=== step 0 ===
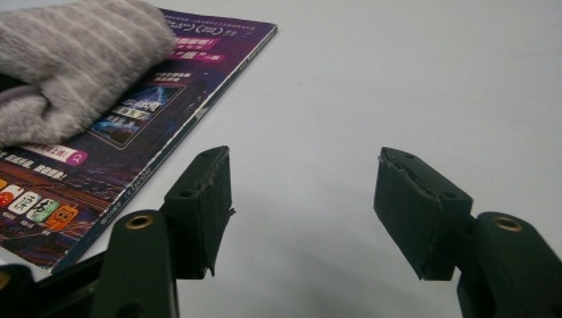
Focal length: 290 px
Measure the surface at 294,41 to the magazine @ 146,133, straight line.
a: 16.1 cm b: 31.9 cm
a
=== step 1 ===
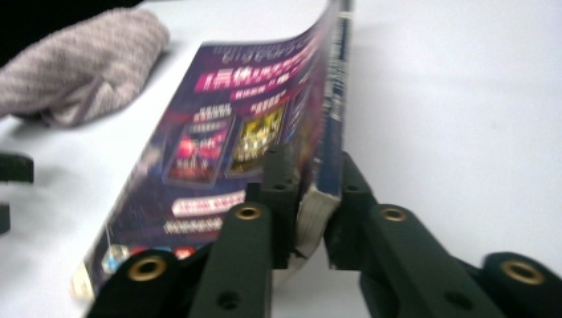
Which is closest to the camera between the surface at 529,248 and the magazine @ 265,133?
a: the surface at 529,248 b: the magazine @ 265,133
a
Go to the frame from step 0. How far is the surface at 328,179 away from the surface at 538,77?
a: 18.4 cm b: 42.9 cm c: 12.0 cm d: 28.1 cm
a
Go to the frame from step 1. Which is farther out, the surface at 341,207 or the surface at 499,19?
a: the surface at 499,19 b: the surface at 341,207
a
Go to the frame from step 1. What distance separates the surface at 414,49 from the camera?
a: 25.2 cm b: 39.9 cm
a
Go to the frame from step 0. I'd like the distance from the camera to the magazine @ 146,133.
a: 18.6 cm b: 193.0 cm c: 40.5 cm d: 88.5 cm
a
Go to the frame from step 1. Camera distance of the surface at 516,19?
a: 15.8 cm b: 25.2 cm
b
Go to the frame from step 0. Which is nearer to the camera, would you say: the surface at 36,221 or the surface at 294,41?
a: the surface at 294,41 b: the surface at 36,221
b
